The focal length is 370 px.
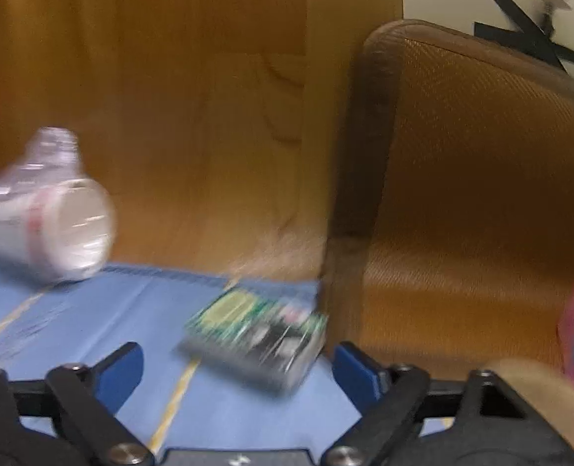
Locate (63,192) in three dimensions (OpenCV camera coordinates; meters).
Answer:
(-0.174, -0.035, 0.253)

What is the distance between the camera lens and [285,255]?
32.9 cm

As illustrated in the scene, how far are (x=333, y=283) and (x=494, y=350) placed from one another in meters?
0.138

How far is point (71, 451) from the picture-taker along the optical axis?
0.047m

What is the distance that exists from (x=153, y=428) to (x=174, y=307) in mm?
107

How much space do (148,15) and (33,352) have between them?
29.0 cm

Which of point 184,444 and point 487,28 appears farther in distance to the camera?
point 487,28

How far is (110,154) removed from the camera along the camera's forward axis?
0.327 m

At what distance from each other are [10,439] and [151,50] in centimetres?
32.4

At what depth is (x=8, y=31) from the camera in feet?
0.868

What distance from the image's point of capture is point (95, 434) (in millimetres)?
55

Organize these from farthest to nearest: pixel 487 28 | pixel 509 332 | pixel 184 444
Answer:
pixel 487 28 → pixel 509 332 → pixel 184 444

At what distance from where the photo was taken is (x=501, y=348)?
0.717 ft

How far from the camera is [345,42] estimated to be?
0.284 meters

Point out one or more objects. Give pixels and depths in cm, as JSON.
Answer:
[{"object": "green pack", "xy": [254, 338], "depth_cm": 19.9}, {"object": "brown cushion", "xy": [479, 199], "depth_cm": 28.9}]

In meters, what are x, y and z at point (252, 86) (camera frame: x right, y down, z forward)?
(-0.027, -0.127, 0.302)

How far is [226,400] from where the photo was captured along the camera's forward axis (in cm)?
17.7

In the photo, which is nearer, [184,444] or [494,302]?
[184,444]
